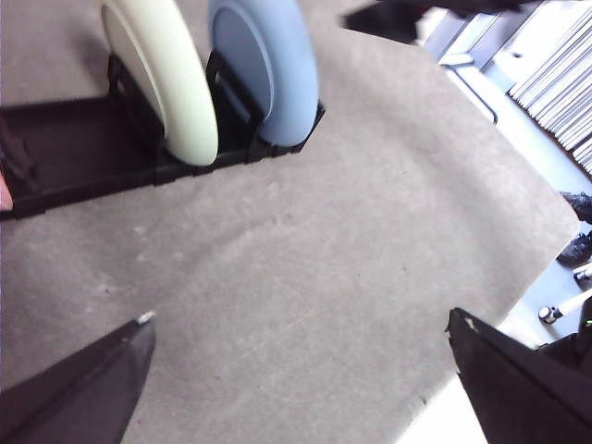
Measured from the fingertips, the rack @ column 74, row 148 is 386 mm away.
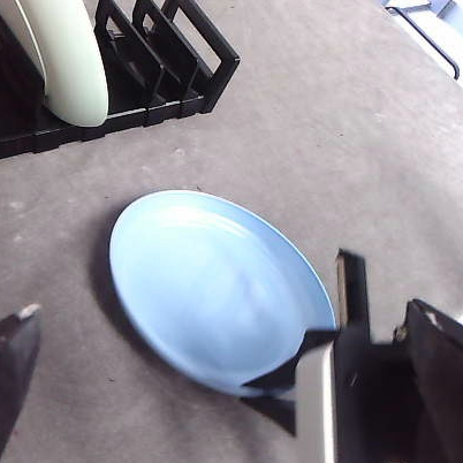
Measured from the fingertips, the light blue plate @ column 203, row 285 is 326 mm away.
